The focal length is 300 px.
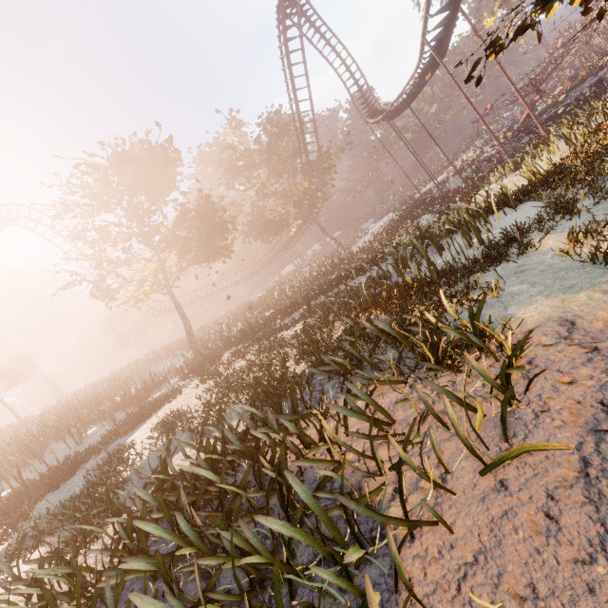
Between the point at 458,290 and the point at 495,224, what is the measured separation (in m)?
5.02

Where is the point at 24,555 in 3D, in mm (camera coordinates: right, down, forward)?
(-5644, 5069, 6133)

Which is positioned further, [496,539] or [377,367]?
[377,367]

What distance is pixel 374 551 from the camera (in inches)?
91.6

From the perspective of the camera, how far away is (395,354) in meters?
5.39

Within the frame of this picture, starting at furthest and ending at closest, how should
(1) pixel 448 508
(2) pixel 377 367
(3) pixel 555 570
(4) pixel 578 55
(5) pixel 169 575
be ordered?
(4) pixel 578 55, (2) pixel 377 367, (5) pixel 169 575, (1) pixel 448 508, (3) pixel 555 570

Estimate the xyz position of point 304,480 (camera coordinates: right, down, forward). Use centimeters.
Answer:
(1, 212, 366)

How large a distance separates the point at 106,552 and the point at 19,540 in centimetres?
488

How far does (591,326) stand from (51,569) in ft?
23.8

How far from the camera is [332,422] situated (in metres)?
4.51

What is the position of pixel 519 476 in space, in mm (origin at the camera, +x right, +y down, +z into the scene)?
(1609, 1289, 2273)

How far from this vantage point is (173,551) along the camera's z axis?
3697 mm

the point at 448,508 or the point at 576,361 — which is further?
the point at 576,361

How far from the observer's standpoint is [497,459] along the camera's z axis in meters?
2.34

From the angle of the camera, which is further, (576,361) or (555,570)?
(576,361)

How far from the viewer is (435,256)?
34.6 ft

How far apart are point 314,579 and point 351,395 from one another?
1.84 meters

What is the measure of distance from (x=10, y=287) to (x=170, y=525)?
60.0 metres

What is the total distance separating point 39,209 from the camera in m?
18.5

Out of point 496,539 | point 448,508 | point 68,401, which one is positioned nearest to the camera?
point 496,539

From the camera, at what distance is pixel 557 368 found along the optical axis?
3117 millimetres

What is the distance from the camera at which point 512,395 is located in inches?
113

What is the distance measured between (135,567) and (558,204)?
1071 cm
